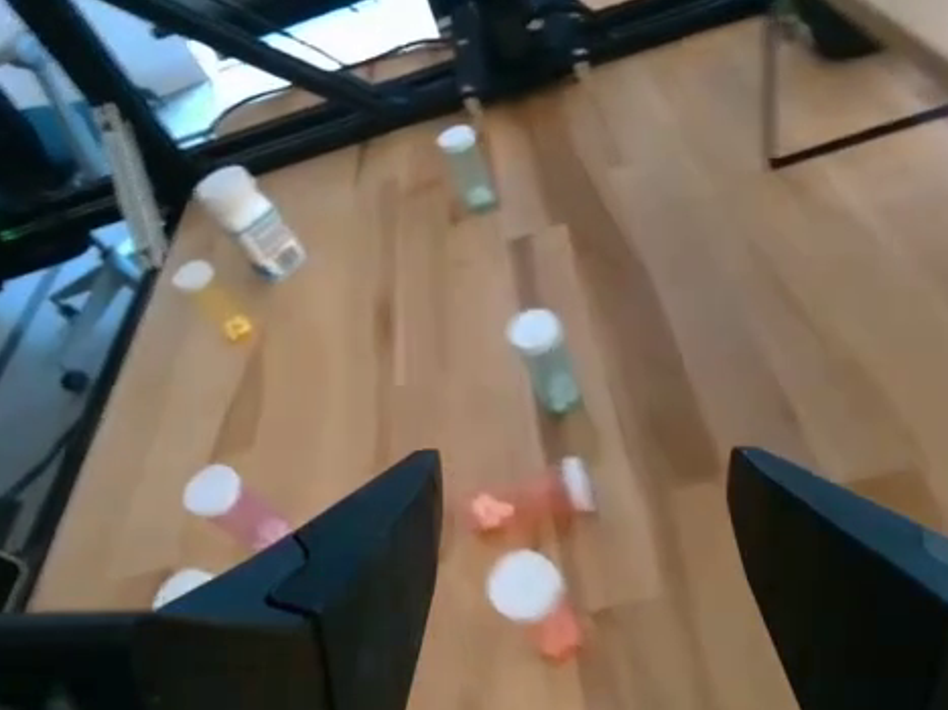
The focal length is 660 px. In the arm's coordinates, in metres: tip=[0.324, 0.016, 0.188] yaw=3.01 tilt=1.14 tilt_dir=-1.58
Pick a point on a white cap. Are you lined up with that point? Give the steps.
White cap: pixel (526, 583)
Going straight down, the gripper lands: below the image
Gap right in the image ≈ -0.052 m
Gap up in the image ≈ 0.050 m
Image right, in the arm's axes = (cos(yaw), sin(yaw)) = (cos(3.01), sin(3.01)) = (-0.991, 0.131)
Image up, in the arm's axes = (-sin(yaw), cos(yaw)) = (-0.131, -0.991)
Move = gap right × image right + gap up × image up = -0.052 × (-0.991, 0.131) + 0.050 × (-0.131, -0.991) = (0.045, -0.056) m
New position = tip + move = (0.324, 0.016) + (0.045, -0.056) = (0.369, -0.040) m
Length of the move = √(0.045² + (-0.056)²) = 0.072 m
Lined up (within 0.02 m)? 0.072 ≥ 0.02, so no
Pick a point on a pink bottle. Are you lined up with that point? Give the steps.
Pink bottle: pixel (220, 500)
Going straight down, the gripper lands: below the image
Gap right in the image ≈ -0.204 m
Gap up in the image ≈ 0.108 m
Image right, in the arm's axes = (cos(yaw), sin(yaw)) = (cos(3.01), sin(3.01)) = (-0.991, 0.131)
Image up, in the arm's axes = (-sin(yaw), cos(yaw)) = (-0.131, -0.991)
Move = gap right × image right + gap up × image up = -0.204 × (-0.991, 0.131) + 0.108 × (-0.131, -0.991) = (0.188, -0.134) m
New position = tip + move = (0.324, 0.016) + (0.188, -0.134) = (0.512, -0.118) m
Length of the move = √(0.188² + (-0.134)²) = 0.231 m
Lined up (within 0.02 m)? 0.231 ≥ 0.02, so no
